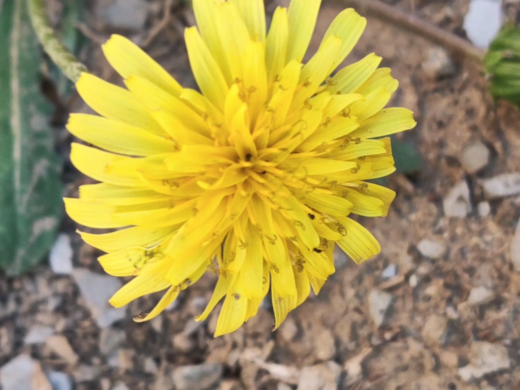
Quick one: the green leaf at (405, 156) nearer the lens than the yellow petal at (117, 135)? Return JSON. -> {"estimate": false}
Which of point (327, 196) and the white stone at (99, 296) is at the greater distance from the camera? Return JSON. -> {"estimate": "white stone at (99, 296)"}
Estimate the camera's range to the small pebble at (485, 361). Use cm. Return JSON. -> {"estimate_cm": 9.7}
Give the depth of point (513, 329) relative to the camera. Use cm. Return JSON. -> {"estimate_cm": 9.8}
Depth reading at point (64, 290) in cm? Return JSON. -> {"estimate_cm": 11.4}
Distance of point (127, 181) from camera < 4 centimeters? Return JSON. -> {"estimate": false}
